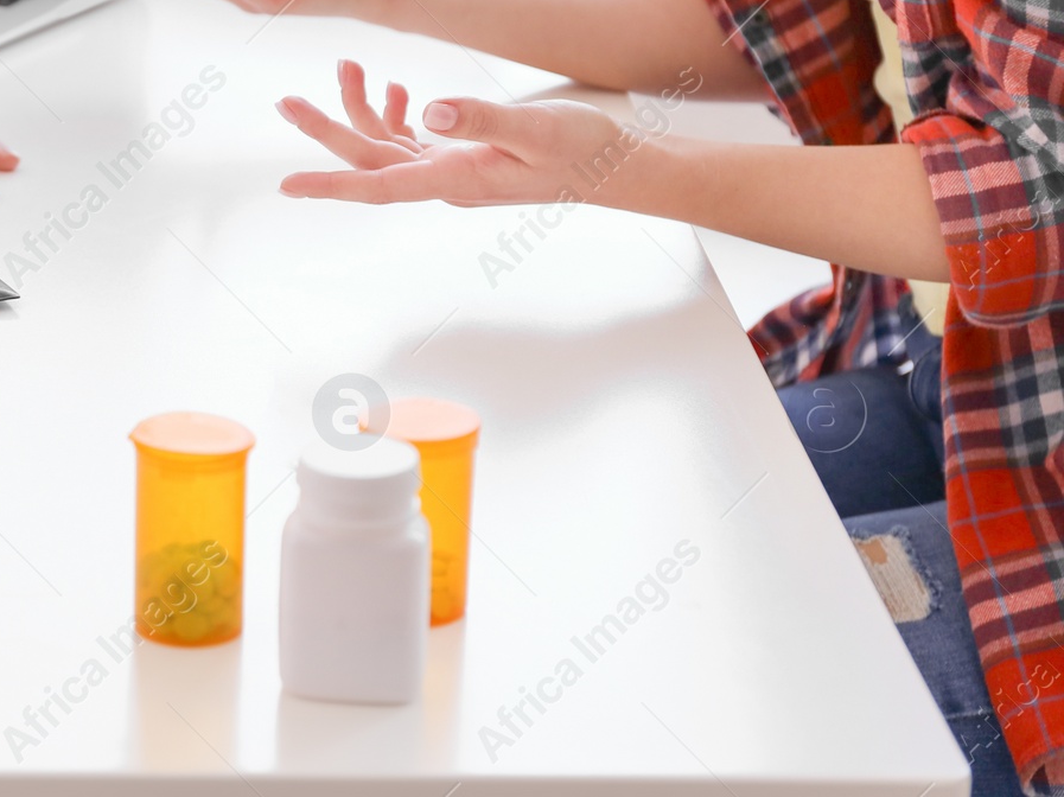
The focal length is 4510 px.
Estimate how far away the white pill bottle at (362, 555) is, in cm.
135.0
